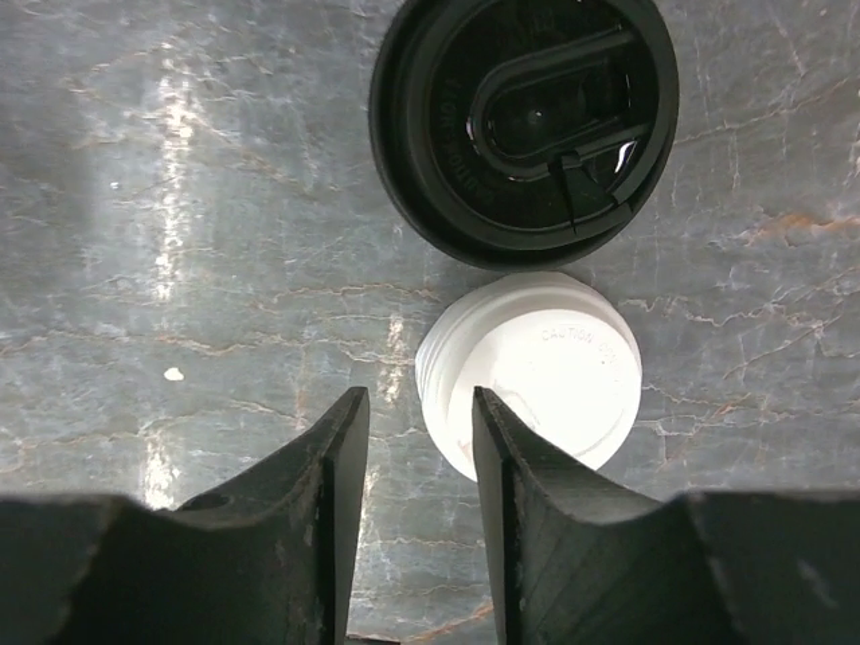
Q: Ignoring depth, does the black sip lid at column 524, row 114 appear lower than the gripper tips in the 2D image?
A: Nope
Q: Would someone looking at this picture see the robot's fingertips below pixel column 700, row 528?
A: Nope
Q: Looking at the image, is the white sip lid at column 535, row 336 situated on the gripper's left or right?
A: Right
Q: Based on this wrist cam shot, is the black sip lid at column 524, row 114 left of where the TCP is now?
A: Nope
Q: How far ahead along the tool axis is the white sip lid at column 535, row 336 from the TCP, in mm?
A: Approx. 41 mm
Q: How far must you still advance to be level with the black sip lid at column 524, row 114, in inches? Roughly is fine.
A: Approx. 2 in
